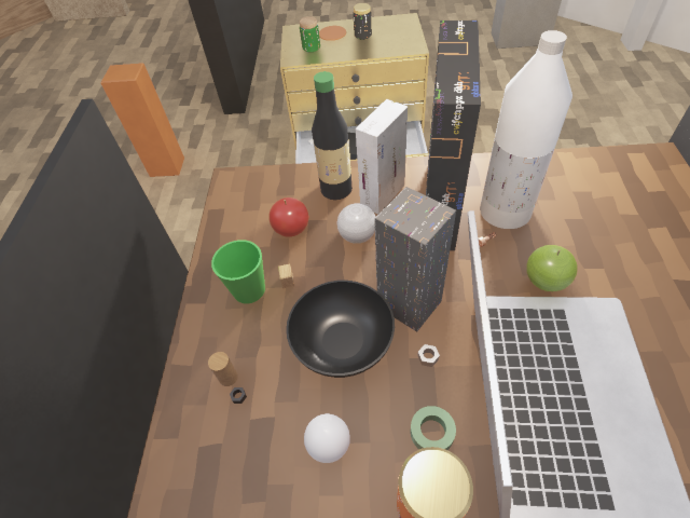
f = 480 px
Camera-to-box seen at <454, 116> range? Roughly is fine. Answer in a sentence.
The distance between the lens and the box seen at <454, 116> is 0.59 m.
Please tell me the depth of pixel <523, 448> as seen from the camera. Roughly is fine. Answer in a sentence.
Relative to the camera, pixel <523, 448> sits at a depth of 0.58 m.
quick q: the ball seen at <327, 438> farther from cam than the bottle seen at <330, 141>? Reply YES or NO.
NO.
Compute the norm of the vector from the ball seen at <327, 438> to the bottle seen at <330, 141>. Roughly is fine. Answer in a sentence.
The distance of the ball seen at <327, 438> from the bottle seen at <330, 141> is about 0.46 m.
